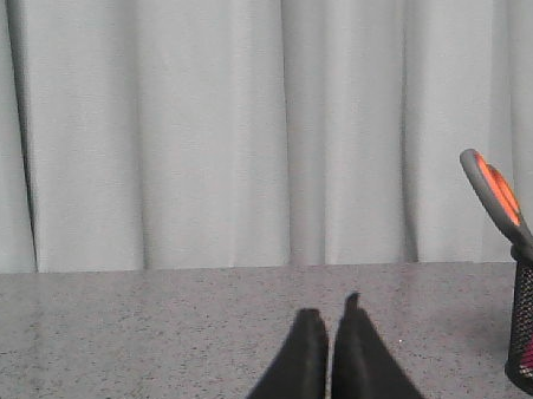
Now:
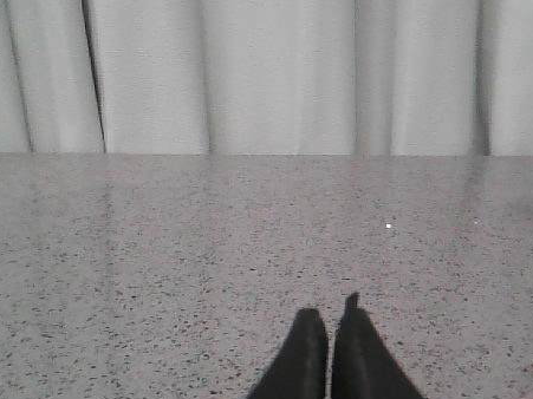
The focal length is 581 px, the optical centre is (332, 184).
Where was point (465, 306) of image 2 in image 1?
out of view
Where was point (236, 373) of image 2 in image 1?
out of view
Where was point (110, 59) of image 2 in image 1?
[45, 182]
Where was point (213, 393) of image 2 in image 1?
out of view
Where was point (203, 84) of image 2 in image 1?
[140, 201]
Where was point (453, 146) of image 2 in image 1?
[383, 254]
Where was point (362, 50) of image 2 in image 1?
[294, 166]
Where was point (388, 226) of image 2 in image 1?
hidden
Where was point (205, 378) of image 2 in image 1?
out of view
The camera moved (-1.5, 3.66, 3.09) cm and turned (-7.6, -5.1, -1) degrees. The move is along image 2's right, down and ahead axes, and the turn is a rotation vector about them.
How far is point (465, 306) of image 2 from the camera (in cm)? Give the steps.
Match in image 1: out of view, so can't triangulate
Depth ~ 34.0 cm
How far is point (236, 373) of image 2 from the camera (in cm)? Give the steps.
Match in image 1: out of view, so can't triangulate
Depth ~ 27.4 cm
